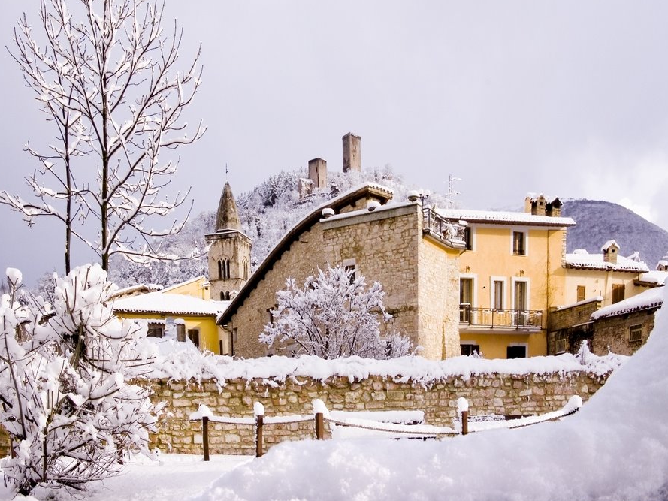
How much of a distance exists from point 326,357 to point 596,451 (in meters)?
13.5

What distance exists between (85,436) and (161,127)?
204 inches

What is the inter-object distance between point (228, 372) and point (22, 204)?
13.7ft

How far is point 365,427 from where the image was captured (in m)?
6.52

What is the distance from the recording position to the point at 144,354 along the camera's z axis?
4.68 metres

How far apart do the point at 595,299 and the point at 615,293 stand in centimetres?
591

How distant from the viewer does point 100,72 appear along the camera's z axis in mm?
8028

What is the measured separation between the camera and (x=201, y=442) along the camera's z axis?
9290mm

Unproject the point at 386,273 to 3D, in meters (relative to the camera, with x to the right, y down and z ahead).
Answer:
(1.55, 0.67, 16.25)

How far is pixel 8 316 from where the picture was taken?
164 inches

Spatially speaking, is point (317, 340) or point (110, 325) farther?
point (317, 340)

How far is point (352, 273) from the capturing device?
16634mm

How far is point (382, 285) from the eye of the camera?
1628 centimetres

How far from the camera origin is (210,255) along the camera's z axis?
5553 centimetres

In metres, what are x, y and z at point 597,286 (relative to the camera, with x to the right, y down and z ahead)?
(13.11, 1.80, 27.42)

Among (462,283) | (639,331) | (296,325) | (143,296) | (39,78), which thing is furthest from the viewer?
(143,296)

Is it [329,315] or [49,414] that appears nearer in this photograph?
[49,414]

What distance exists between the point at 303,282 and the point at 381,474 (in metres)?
17.0

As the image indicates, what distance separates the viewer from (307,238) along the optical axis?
62.1 ft

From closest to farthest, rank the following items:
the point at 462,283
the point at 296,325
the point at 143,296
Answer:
1. the point at 296,325
2. the point at 462,283
3. the point at 143,296

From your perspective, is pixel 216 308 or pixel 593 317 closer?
pixel 593 317

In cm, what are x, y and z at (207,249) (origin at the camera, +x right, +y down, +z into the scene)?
(-201, -1, 872)

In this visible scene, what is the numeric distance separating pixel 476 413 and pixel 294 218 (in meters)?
64.6
